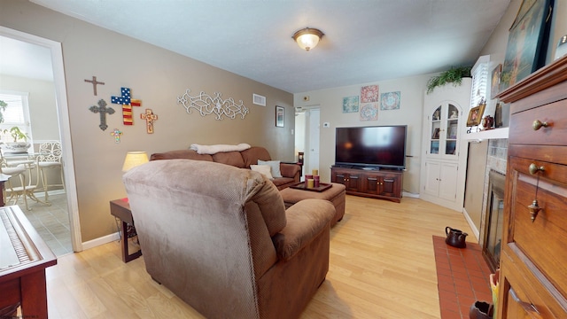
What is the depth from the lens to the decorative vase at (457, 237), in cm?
227.9
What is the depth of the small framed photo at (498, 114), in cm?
210.5
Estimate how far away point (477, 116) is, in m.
2.528
